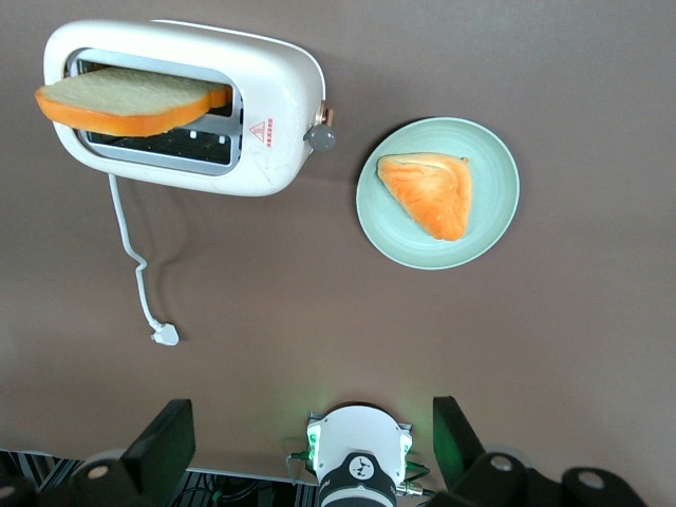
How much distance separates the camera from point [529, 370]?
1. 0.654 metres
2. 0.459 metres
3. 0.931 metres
1

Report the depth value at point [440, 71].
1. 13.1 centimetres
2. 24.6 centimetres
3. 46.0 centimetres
3

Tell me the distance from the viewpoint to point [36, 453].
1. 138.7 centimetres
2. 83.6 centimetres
2

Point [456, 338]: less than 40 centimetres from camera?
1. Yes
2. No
2

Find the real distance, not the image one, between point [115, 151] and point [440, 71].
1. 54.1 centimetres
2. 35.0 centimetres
2

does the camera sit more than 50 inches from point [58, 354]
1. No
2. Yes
1

